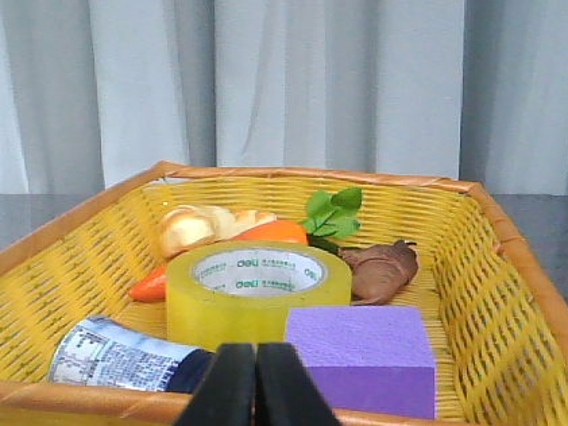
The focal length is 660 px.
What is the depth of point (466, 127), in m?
0.76
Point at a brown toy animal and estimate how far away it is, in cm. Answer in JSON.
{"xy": [383, 268], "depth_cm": 45.9}
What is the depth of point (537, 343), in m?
0.30
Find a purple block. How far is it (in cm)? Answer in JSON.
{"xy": [368, 359], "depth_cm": 26.4}
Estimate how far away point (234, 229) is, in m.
0.53
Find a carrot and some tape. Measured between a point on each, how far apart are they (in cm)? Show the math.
Carrot: at (149, 289), depth ≈ 45.1 cm
Tape: at (254, 278), depth ≈ 42.9 cm
Gap across the image ≈ 7.2 cm
Depth gap = 45.1 - 42.9 = 2.2 cm
Total distance = √(gap across the image² + depth gap²) = √(7.2² + 2.2²) = 7.5 cm
